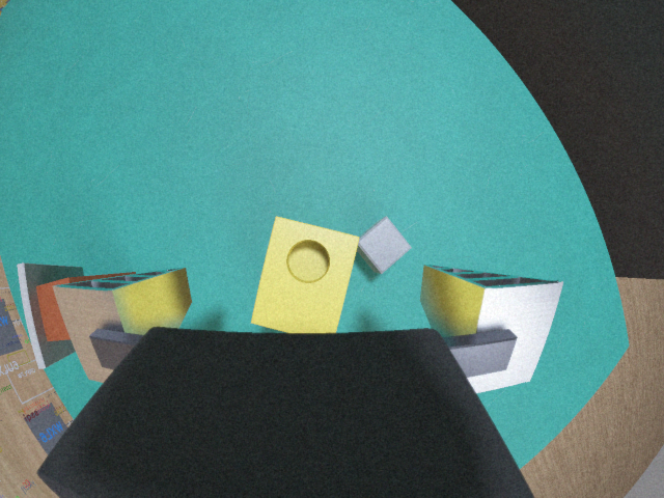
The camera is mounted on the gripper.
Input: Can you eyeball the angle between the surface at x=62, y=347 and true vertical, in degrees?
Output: 17 deg
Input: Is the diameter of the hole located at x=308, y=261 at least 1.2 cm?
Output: Yep
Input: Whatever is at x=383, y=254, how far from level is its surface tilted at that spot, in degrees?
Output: 0 deg
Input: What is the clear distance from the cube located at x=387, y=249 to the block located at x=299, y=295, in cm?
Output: 0.5 cm
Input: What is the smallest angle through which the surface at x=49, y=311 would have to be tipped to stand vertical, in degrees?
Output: 90 deg
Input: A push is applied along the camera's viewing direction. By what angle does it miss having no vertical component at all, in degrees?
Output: 86 deg
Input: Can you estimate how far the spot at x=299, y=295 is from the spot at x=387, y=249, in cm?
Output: 8.2 cm
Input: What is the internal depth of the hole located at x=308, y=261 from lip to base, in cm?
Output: 1.5 cm
